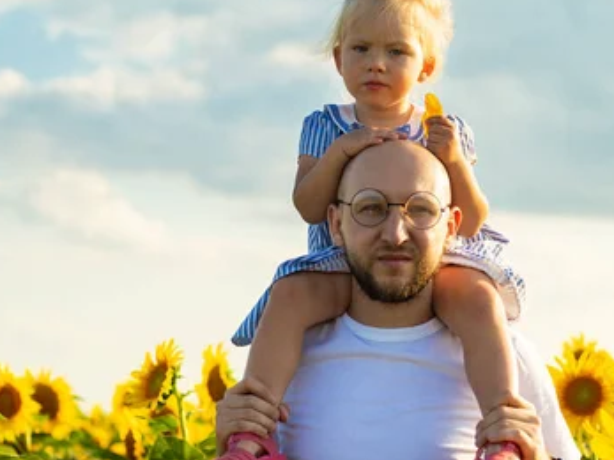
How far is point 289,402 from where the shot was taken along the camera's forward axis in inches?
142

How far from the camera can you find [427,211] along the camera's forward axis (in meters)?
3.48

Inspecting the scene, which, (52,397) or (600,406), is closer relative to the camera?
(600,406)

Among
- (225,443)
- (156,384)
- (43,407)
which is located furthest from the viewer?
(43,407)

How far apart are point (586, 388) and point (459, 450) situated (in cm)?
246

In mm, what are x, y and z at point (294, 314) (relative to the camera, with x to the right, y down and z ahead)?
(-29, 196, 3568)

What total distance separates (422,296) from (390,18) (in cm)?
82

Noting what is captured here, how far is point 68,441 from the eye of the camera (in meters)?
7.87

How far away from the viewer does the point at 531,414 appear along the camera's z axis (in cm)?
332

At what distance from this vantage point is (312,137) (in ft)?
13.7

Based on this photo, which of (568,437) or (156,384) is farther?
(156,384)

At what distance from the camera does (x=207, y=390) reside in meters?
6.19

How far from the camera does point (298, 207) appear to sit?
3.80m

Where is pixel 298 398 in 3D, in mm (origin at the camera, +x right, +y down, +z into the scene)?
(-21, 397, 3595)

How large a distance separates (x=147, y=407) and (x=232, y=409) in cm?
233

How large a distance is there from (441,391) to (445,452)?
147 mm

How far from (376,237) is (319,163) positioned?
33cm

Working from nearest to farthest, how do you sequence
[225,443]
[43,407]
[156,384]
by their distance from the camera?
[225,443] < [156,384] < [43,407]

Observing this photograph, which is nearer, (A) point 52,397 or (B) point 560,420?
(B) point 560,420

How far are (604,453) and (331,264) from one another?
0.80m

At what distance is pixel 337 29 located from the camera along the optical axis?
13.7 feet

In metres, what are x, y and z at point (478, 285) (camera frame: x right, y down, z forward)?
(0.40, 0.13, 3.56)

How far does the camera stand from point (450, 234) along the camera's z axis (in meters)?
3.60
